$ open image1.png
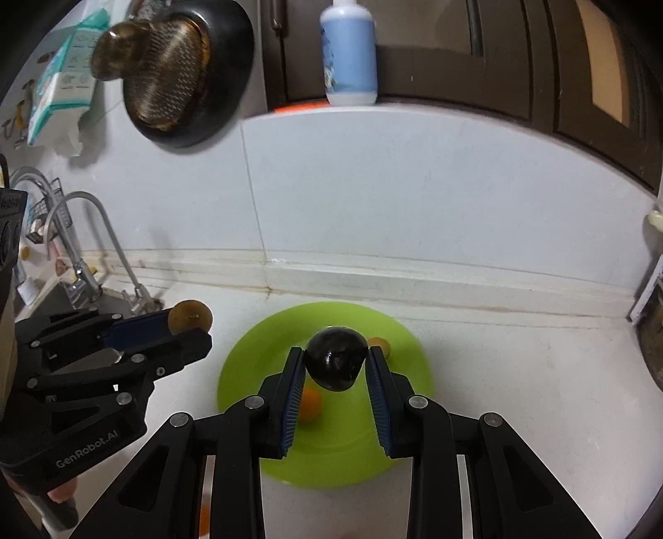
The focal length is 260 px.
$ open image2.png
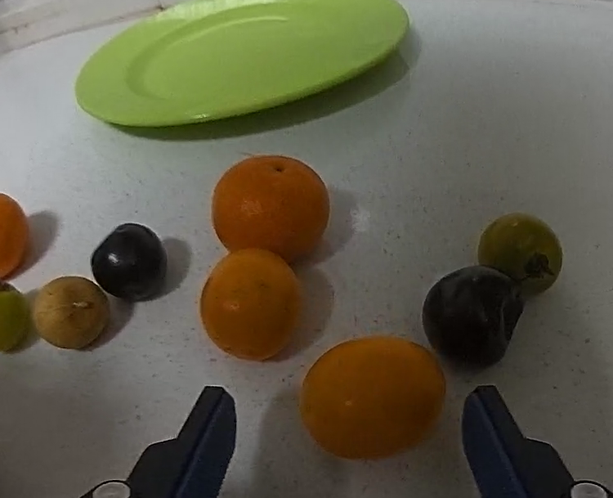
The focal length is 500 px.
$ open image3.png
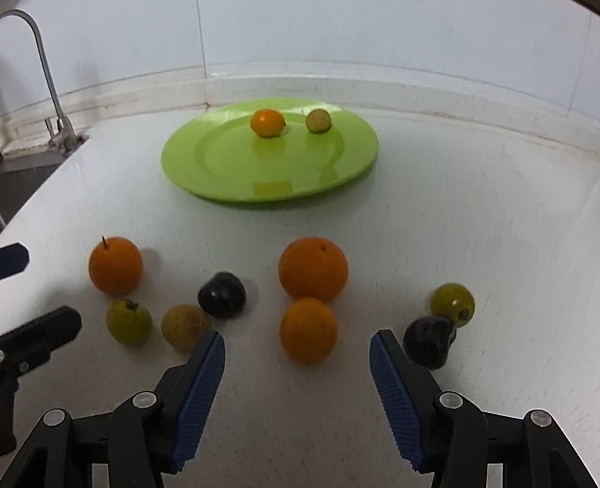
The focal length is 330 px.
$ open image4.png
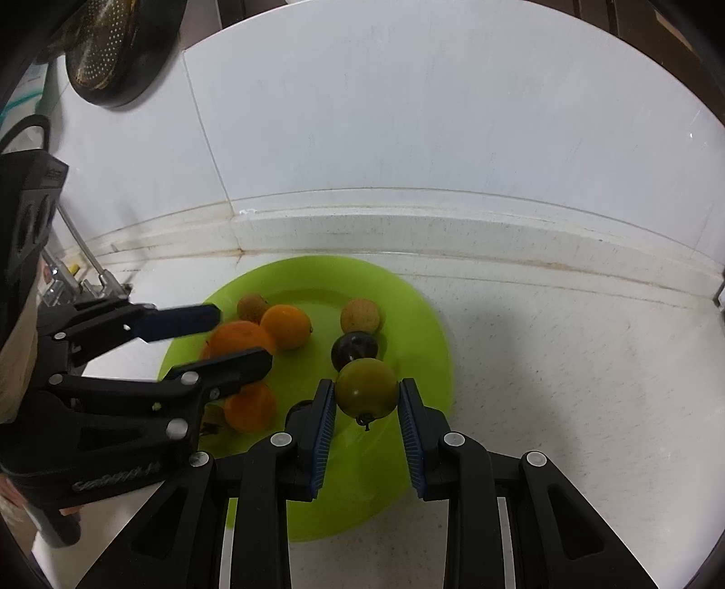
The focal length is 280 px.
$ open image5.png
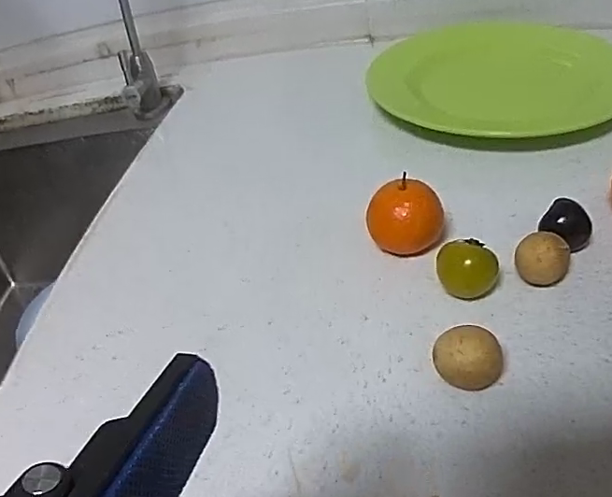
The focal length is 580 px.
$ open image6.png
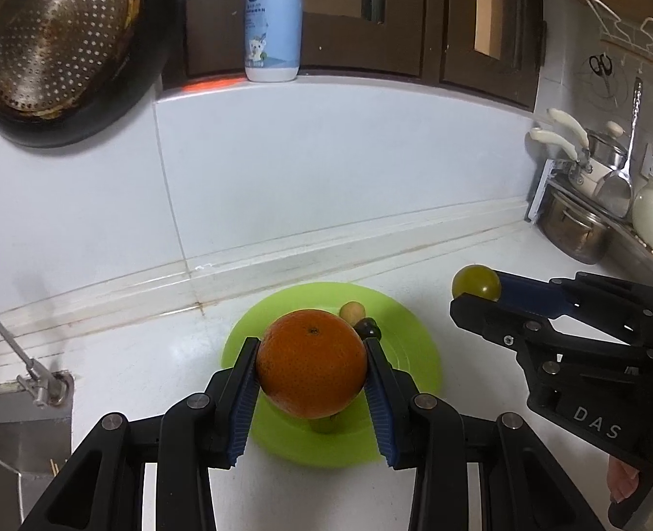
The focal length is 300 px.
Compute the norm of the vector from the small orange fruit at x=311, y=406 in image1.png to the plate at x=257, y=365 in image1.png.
Around 8.7 cm

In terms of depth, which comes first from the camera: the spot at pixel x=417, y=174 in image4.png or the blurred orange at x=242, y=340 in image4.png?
The blurred orange at x=242, y=340 in image4.png

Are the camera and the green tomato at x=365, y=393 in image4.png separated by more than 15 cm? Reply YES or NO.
NO

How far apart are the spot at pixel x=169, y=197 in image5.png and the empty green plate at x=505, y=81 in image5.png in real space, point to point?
Around 27.3 cm

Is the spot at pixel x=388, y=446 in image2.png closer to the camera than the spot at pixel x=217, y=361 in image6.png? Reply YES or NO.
YES

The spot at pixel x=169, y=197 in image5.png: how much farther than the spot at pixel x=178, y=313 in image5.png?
Around 9.2 cm

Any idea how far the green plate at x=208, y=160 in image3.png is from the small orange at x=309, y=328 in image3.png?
Around 22.1 cm

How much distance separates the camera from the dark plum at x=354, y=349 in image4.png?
Around 16.7 cm

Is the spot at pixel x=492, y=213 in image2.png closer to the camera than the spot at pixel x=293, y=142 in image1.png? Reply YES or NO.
YES

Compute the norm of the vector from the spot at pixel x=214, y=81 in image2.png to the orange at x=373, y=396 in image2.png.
Around 23.2 cm

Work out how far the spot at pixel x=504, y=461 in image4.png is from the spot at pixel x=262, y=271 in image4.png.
Around 23.1 cm

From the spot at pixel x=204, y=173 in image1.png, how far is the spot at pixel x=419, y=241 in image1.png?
Around 29.7 cm

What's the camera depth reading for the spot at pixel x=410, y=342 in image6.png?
Around 30.5 cm

